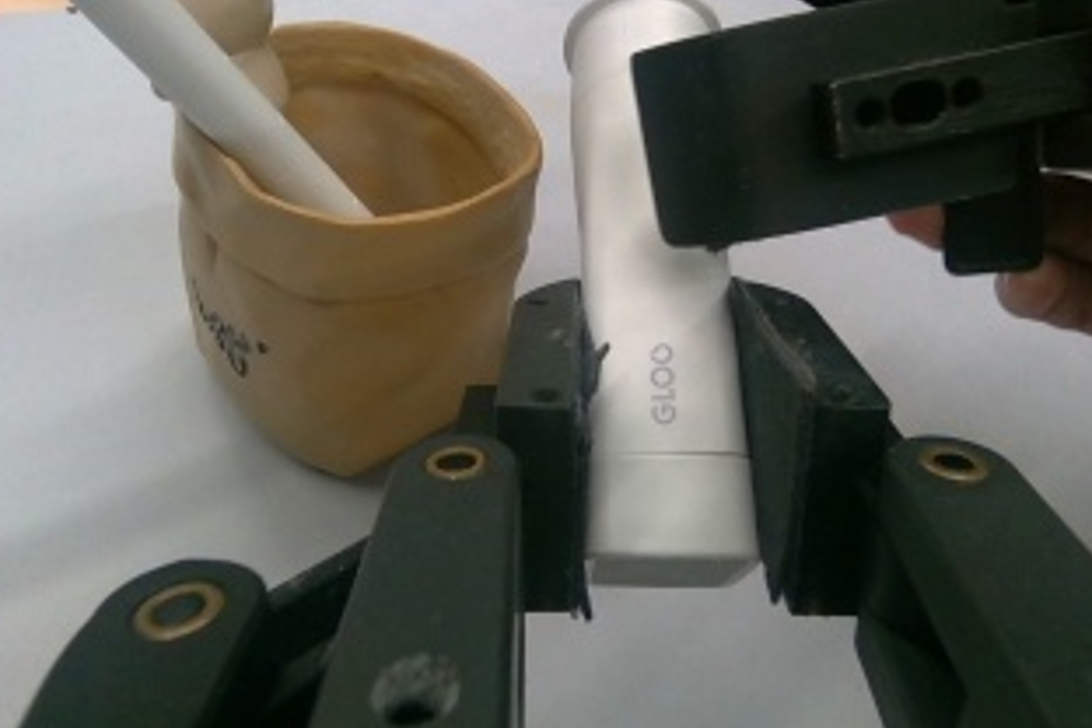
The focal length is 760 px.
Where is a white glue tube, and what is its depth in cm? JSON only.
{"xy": [673, 530], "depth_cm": 8.0}
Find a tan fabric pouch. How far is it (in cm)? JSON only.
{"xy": [348, 309], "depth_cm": 14.3}
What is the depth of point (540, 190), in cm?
28.5
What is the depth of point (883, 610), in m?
0.070
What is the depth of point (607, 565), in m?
0.083
